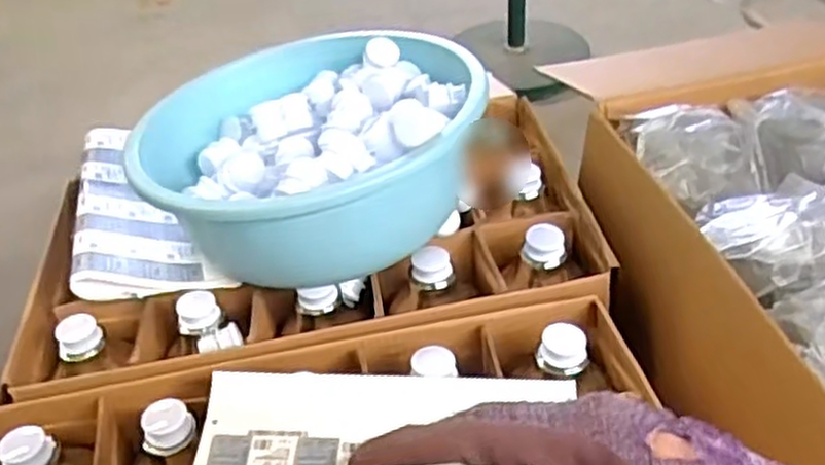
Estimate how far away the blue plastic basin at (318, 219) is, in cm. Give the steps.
Endpoints: (124, 172), (488, 80)
Physical size ≈ 40.3 cm
Apparent size = √((488 - 124)² + (172 - 80)²) = 375 px
Focal length ≈ 810 px
Distance = focal length × physical size / apparent size = 810 × 40.3 / 375 = 87.0 cm
